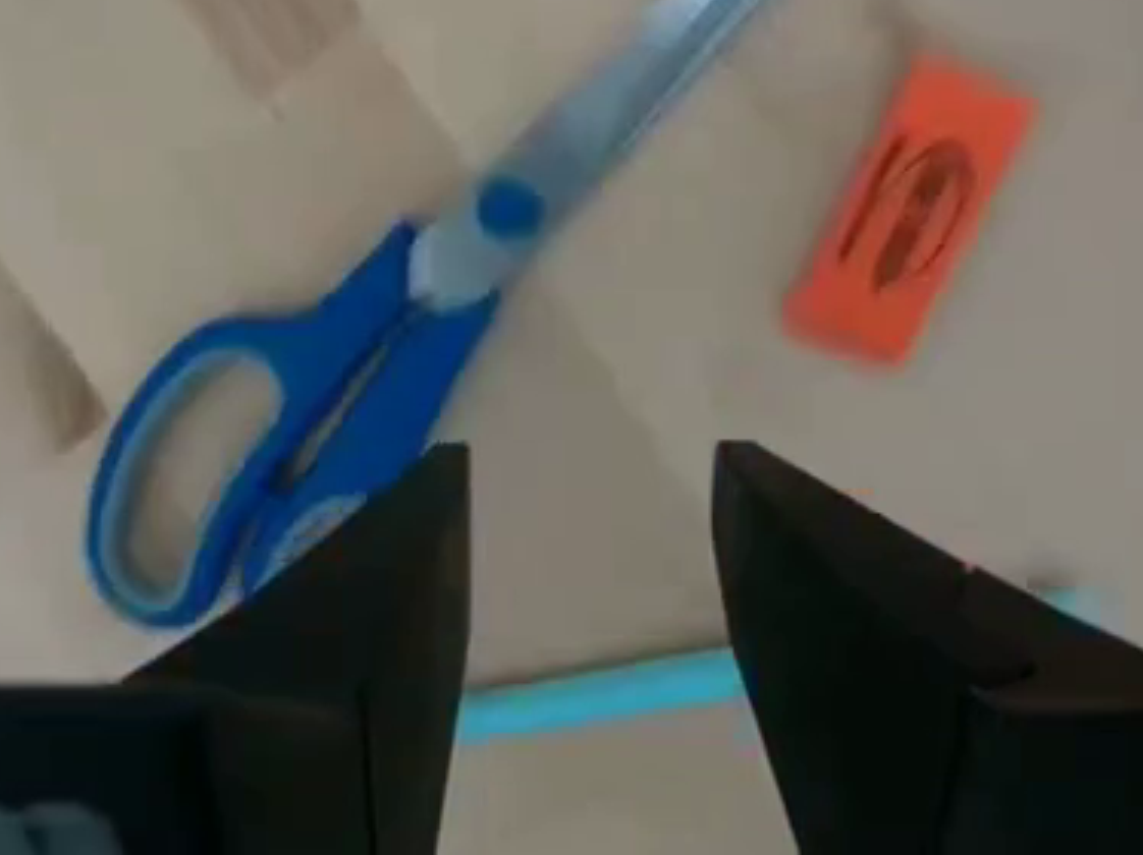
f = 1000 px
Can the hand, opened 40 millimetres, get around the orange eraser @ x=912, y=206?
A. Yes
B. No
A. Yes

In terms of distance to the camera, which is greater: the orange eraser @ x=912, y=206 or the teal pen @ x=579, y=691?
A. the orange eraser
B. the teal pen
B. the teal pen

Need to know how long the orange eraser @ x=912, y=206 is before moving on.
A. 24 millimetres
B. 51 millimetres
B. 51 millimetres

